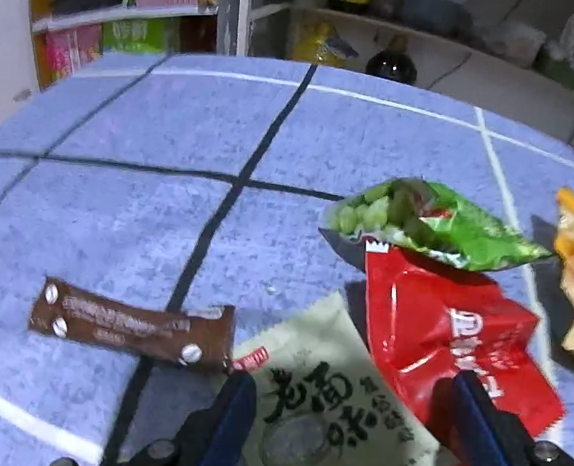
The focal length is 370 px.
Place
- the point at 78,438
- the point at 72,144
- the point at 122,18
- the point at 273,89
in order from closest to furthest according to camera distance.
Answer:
the point at 78,438
the point at 72,144
the point at 273,89
the point at 122,18

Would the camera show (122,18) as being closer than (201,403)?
No

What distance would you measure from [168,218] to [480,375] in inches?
6.20

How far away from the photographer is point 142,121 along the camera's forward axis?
256 millimetres

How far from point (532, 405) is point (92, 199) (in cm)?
23.6

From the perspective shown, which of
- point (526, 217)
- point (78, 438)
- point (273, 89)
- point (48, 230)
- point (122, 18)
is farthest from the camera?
point (122, 18)

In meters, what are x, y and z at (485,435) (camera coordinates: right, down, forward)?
(0.047, 0.049, 0.070)

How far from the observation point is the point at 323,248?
0.560 ft

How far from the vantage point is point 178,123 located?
0.252 meters

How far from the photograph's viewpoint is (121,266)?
0.515ft

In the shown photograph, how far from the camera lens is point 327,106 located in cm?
28.6

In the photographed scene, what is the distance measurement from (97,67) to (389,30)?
85.9 centimetres

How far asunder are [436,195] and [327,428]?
9.0 centimetres

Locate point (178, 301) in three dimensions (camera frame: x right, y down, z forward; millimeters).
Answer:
(-45, 27, 146)

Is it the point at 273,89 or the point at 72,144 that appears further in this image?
the point at 273,89

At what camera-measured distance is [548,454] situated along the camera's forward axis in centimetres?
5.6

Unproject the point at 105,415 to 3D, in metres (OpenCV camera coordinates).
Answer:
(-0.068, 0.061, 0.109)

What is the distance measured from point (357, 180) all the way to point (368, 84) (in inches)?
6.43

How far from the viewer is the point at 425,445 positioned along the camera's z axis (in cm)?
9.6

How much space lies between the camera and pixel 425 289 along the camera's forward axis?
125 mm

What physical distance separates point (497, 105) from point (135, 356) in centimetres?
127.3

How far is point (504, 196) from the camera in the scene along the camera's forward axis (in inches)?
8.64

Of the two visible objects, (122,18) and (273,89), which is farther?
(122,18)
